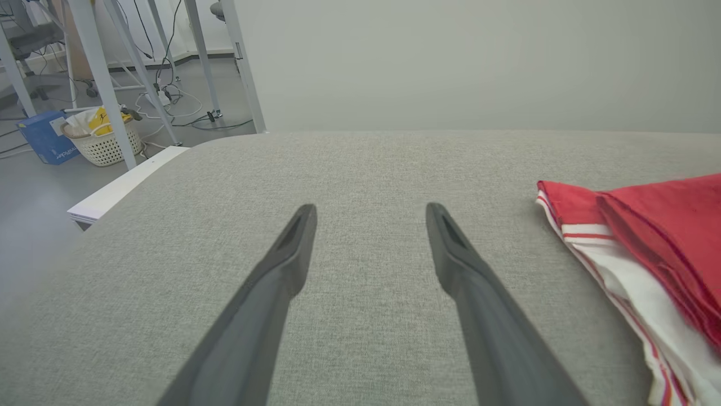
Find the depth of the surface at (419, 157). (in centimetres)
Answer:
34.6 centimetres
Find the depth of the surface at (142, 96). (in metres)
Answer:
1.902 metres
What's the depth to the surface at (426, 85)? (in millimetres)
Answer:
604 millimetres
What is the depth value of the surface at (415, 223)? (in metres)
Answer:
0.249 metres
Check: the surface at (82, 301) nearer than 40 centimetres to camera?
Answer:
yes
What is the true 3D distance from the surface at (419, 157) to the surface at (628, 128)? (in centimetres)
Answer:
60.5 centimetres
